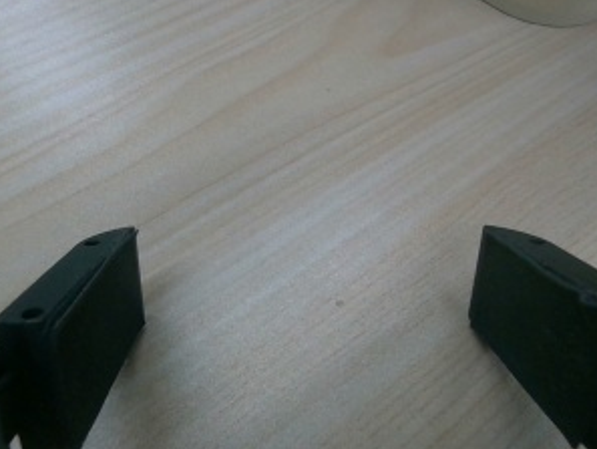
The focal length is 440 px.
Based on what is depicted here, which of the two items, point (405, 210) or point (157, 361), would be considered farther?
point (405, 210)

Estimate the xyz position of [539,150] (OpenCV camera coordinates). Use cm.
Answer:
(7.3, -2.3, 13.7)

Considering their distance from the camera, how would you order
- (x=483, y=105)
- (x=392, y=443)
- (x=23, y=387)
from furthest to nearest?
1. (x=483, y=105)
2. (x=392, y=443)
3. (x=23, y=387)

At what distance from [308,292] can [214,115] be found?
0.207ft

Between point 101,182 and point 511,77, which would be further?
point 511,77

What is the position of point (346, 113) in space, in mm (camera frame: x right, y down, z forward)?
(15, -35, 138)

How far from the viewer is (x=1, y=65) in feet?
0.45

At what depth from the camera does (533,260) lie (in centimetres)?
7.8

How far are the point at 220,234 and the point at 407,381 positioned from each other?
5.9cm

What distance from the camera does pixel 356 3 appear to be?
0.537ft

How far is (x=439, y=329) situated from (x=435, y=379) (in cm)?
1.2

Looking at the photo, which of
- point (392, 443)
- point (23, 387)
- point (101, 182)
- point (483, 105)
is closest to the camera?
point (23, 387)

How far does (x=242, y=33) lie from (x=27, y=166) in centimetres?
8.3

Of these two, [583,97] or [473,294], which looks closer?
[473,294]

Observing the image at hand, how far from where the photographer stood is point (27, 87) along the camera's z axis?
134mm

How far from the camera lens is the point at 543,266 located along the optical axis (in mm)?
76

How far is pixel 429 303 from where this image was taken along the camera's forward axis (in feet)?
0.37

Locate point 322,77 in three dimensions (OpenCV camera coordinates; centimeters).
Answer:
(0.8, -4.9, 14.5)

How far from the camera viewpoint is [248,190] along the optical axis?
0.403 feet

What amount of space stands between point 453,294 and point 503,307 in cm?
2.7

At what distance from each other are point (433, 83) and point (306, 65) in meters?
0.04

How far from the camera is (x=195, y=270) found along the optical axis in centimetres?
11.1

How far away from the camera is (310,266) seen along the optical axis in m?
0.11
